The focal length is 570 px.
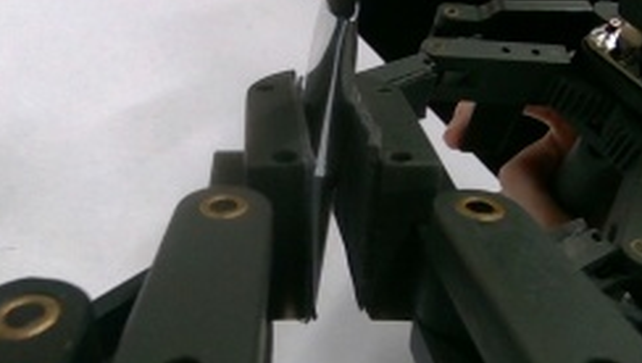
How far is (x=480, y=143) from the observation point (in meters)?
0.231

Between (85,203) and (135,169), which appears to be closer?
(85,203)

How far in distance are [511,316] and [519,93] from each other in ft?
0.510

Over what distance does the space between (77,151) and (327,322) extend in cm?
14.0

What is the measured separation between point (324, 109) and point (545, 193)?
16.0 cm

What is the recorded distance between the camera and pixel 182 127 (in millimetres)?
291

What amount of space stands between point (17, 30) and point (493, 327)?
26.3cm

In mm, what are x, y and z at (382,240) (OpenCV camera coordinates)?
(9, 9, 89)

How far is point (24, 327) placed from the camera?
60 mm

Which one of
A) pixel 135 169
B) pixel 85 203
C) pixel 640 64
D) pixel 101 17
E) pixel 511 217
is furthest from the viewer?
pixel 101 17

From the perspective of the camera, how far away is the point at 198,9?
0.373m

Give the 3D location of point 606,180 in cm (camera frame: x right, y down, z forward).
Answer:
(10.4, 0.0, 21.4)

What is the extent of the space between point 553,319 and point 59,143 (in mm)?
219

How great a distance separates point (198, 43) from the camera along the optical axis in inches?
13.73

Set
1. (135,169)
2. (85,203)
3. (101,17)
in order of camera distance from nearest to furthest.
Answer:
(85,203) < (135,169) < (101,17)

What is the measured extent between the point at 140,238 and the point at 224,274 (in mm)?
177

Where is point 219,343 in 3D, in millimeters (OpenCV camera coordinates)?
(-10, 16, 57)

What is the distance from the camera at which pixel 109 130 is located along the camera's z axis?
25.6 centimetres

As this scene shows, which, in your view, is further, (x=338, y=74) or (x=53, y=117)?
(x=53, y=117)

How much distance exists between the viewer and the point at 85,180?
23.1 cm

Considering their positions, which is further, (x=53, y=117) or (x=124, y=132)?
(x=124, y=132)

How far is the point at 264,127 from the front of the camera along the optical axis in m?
0.096

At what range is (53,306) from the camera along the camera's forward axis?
6.3cm
